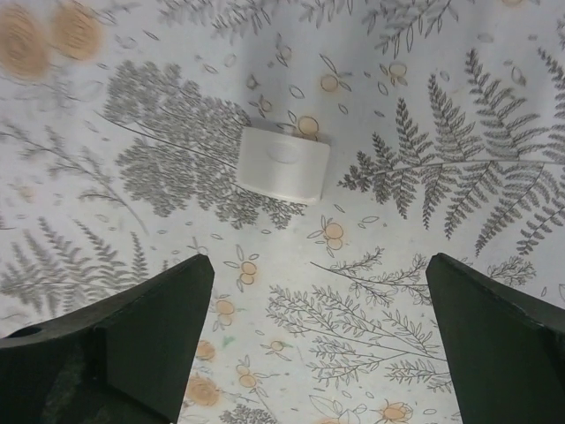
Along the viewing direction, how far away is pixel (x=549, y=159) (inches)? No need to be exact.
7 inches
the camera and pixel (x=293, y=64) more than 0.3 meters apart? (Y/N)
N
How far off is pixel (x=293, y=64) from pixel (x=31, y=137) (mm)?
179 millimeters
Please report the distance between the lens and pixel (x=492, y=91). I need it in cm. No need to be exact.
17 centimeters
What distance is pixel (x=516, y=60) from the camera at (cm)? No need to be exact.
16 centimeters
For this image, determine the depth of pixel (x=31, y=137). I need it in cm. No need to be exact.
26 centimeters
